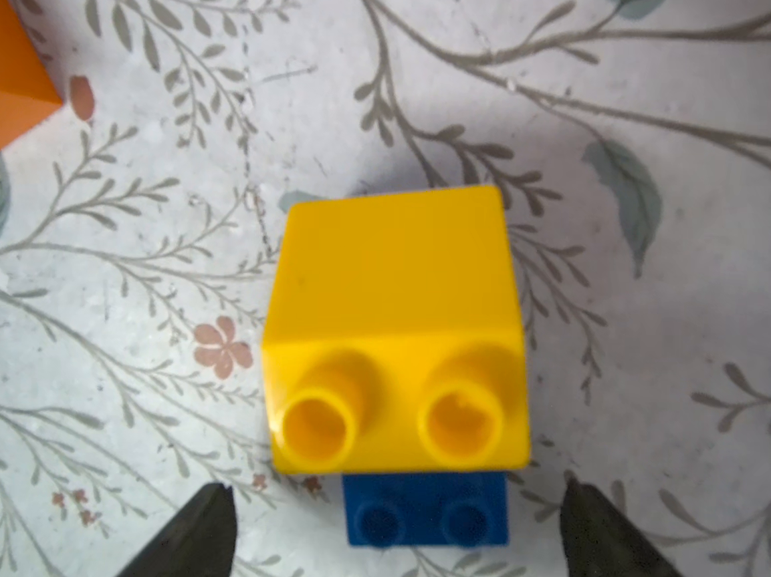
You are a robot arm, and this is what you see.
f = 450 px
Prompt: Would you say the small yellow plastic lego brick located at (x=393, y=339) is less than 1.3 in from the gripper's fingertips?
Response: No.

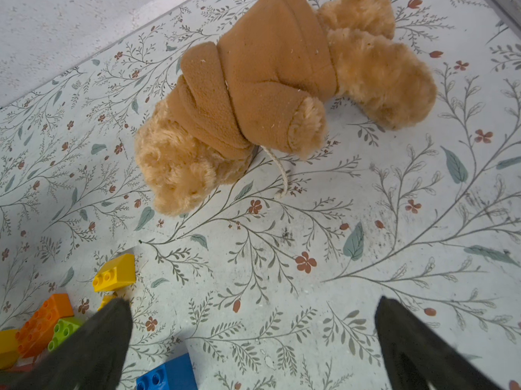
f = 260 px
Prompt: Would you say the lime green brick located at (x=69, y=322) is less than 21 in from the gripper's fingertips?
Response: Yes.

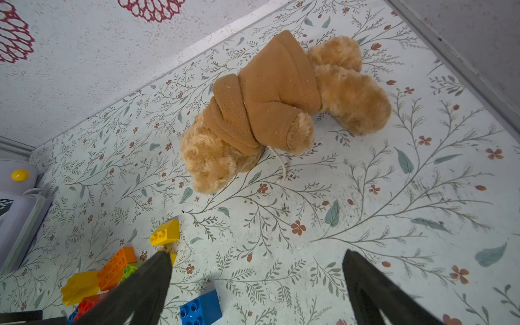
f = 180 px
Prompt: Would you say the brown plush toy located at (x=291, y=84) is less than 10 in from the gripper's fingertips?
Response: Yes.

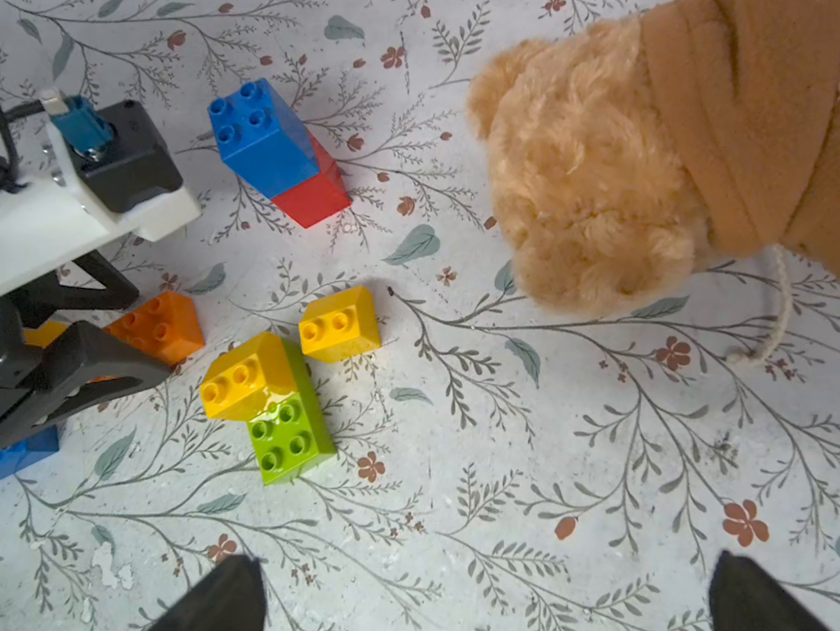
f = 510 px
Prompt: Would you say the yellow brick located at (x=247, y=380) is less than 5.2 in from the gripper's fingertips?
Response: No.

